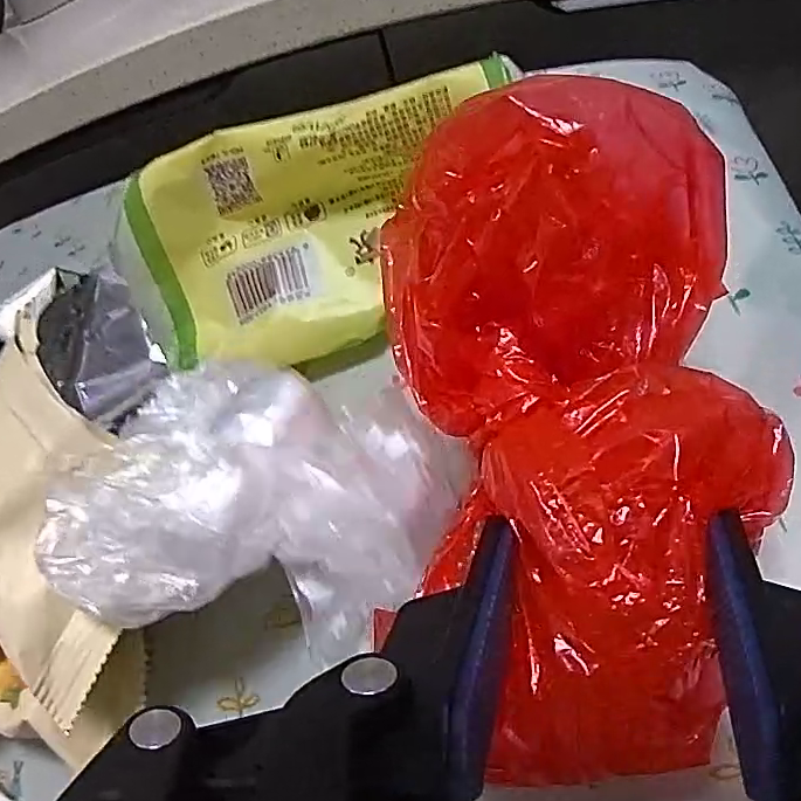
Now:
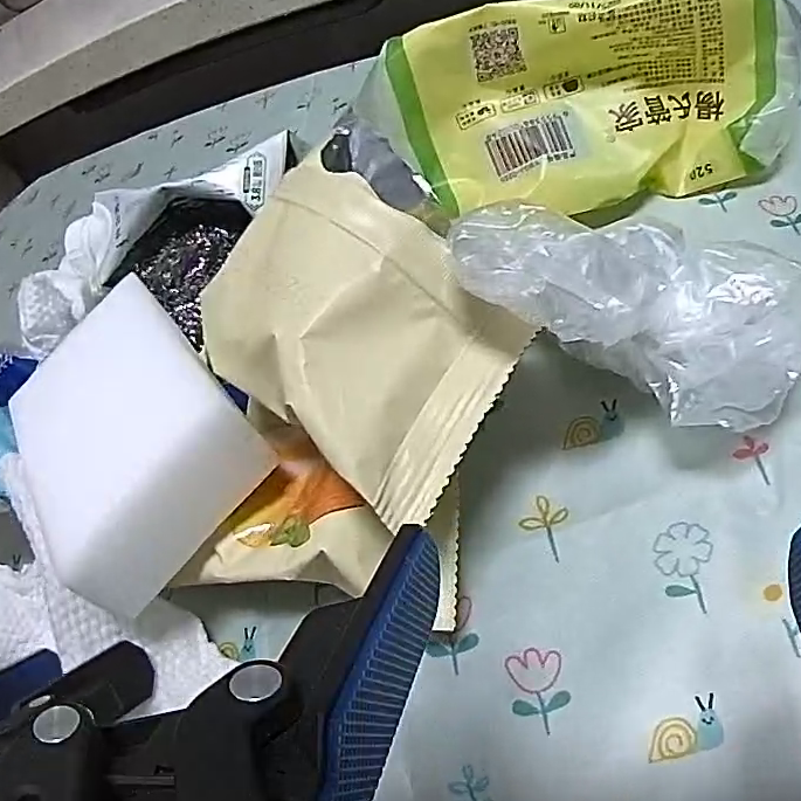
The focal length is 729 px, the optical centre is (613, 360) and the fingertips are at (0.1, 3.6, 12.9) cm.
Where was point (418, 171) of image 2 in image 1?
[159, 318]
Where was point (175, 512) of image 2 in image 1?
out of view
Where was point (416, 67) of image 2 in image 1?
[153, 206]
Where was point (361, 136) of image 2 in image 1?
[107, 282]
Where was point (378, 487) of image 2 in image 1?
[38, 676]
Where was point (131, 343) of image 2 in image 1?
out of view
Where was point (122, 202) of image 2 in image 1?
out of view
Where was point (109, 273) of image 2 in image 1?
out of view
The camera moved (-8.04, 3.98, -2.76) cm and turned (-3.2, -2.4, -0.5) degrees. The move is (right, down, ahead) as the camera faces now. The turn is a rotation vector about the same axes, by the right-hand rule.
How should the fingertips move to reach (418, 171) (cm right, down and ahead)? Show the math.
Same point in image 1: (159, 318)
Lens distortion: too large to triangulate
Estimated depth ≈ 26.0 cm
Right of the camera ≈ -7.3 cm
Down from the camera ≈ -7.1 cm
Offset = (right, down, depth) - fingertips = (-7.3, -7.1, 26.0) - (0.1, 3.6, 12.9) = (-7.4, -10.7, 13.1) cm
Between the fingers? no
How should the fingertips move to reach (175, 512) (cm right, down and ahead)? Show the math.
Same point in image 1: out of view, so can't triangulate
Estimated depth ≈ 16.0 cm
Right of the camera ≈ -11.3 cm
Down from the camera ≈ 3.9 cm
Offset = (right, down, depth) - fingertips = (-11.3, 3.9, 16.0) - (0.1, 3.6, 12.9) = (-11.4, 0.3, 3.1) cm
Between the fingers? no
